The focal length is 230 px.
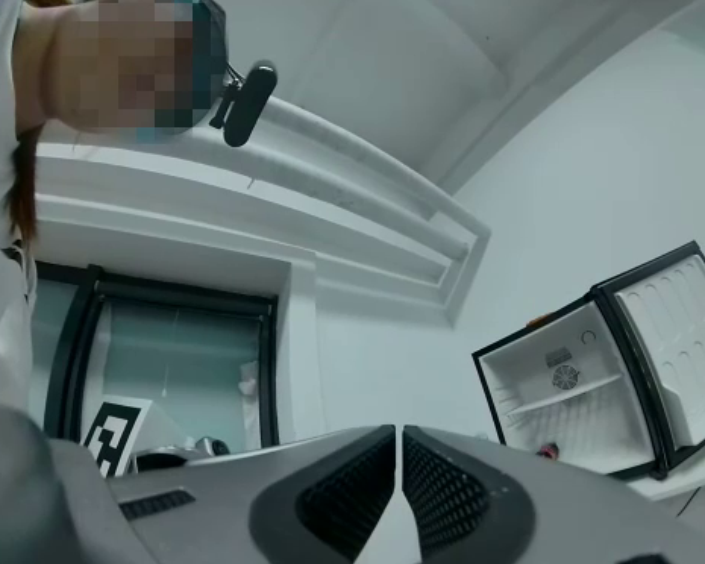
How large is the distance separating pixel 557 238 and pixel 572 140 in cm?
65.6

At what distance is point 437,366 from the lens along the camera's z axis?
112.0 cm

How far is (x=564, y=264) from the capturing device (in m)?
0.798

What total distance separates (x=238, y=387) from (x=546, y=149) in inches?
82.16

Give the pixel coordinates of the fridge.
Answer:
(599,388)

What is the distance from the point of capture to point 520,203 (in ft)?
3.601

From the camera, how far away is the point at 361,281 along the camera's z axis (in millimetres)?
1265

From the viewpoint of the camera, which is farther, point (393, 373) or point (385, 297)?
point (385, 297)

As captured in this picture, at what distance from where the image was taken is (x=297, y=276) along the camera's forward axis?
1.003 metres

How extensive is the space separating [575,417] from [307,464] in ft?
2.834

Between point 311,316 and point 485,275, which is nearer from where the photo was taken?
point 311,316

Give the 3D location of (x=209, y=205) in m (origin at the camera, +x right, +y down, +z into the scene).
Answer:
(-0.657, -0.356, 1.002)

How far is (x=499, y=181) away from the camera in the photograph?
1.279 m

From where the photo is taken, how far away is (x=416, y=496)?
0.237 feet

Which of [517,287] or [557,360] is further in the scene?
[517,287]

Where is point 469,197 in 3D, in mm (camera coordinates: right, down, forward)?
(819, -640, 1497)

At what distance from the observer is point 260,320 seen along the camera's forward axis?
44.74 inches

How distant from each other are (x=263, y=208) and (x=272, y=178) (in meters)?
0.227
